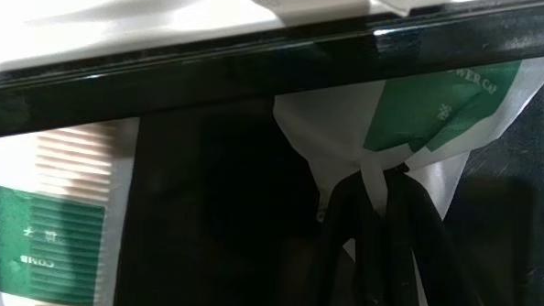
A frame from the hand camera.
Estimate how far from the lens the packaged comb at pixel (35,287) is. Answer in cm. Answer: It's 15.3 cm away.
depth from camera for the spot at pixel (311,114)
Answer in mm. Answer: I'd say 121 mm.
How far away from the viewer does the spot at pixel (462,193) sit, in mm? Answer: About 145 mm from the camera.
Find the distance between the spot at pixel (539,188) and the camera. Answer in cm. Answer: The spot at pixel (539,188) sits about 14.4 cm away.
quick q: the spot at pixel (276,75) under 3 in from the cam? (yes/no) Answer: No.
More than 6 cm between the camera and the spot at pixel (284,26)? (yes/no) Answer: Yes.
